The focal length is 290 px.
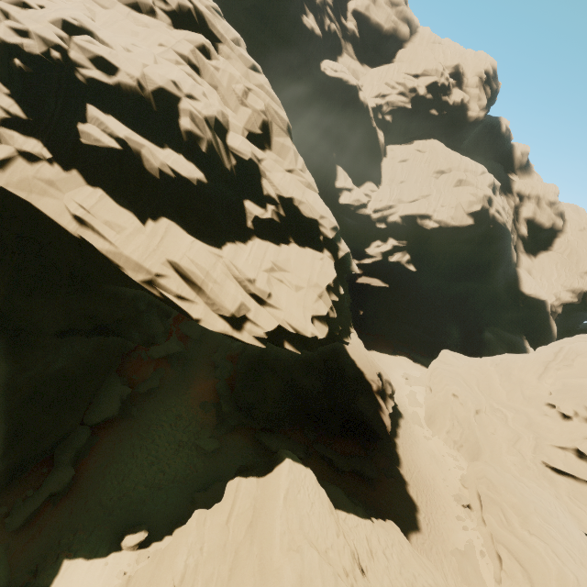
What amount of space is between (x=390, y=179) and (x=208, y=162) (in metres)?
54.3

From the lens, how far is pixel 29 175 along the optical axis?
12.7 meters

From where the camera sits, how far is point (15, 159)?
12.7 metres

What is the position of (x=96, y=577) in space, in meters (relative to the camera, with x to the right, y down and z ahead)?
(-8.87, 12.80, 13.23)

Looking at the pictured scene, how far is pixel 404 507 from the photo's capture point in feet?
86.6

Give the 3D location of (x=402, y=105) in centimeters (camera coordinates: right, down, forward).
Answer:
(2310, -3986, 6238)

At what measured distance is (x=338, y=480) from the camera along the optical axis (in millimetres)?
25766

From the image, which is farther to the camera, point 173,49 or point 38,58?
point 173,49

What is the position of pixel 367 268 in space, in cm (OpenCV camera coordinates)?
(1531, -523, 6084)

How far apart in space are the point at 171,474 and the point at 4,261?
52.5 ft

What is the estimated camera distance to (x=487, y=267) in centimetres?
6431

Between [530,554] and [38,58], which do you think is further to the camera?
[530,554]

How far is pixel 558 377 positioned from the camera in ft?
107

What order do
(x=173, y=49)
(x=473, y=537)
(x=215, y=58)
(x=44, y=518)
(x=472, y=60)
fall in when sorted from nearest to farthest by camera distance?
1. (x=44, y=518)
2. (x=173, y=49)
3. (x=215, y=58)
4. (x=473, y=537)
5. (x=472, y=60)

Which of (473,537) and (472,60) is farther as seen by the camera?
(472,60)

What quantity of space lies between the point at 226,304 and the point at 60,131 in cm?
1094

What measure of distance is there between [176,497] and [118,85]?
22943 mm

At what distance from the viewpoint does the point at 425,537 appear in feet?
80.5

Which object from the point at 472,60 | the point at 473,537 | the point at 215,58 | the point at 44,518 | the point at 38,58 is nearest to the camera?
the point at 38,58

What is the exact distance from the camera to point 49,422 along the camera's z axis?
14.9 meters

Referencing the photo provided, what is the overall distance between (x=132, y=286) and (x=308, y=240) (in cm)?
1049

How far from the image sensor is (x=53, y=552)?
13.9 metres

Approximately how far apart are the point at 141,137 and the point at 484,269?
7066cm
